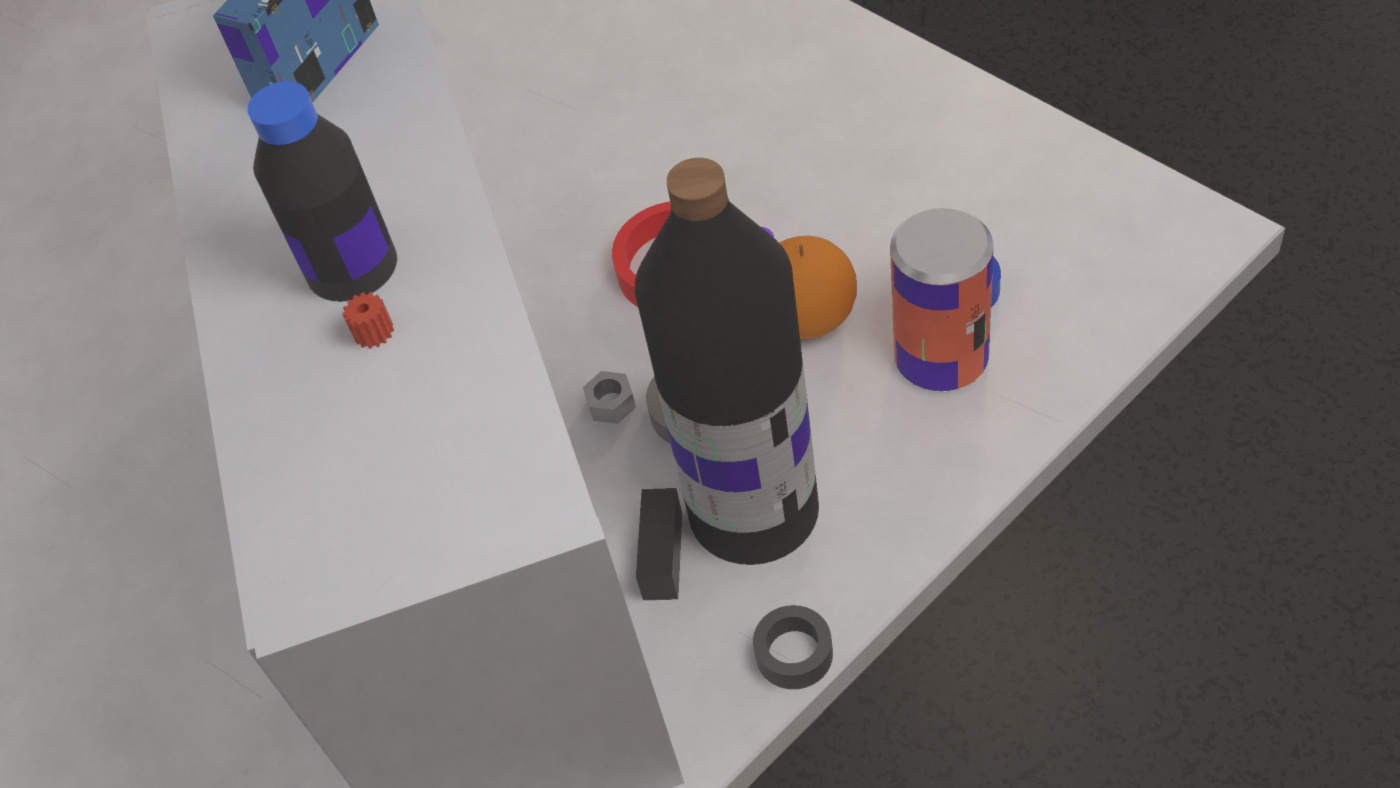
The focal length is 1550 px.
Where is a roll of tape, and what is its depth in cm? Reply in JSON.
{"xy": [784, 625], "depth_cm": 97.2}
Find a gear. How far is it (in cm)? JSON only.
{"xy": [368, 320], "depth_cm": 78.1}
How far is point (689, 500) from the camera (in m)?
0.986
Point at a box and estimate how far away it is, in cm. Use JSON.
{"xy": [293, 39], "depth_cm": 88.5}
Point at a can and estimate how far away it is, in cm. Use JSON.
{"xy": [941, 298], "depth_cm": 99.4}
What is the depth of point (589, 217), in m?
1.222
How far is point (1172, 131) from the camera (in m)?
2.272
